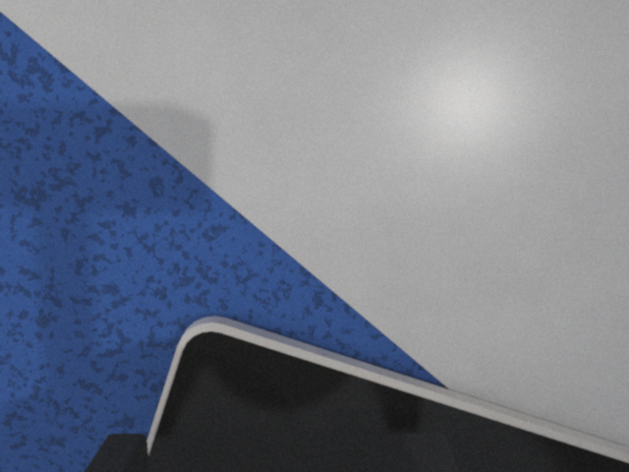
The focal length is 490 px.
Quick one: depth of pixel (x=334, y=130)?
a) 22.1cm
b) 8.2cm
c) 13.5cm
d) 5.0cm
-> c
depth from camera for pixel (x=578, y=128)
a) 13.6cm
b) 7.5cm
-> a
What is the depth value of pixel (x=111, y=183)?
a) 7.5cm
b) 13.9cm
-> b
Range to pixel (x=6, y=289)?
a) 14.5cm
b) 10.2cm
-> a
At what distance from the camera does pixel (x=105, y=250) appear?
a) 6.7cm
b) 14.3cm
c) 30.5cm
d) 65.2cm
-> b
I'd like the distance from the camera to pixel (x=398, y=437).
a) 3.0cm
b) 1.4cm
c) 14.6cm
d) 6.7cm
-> c
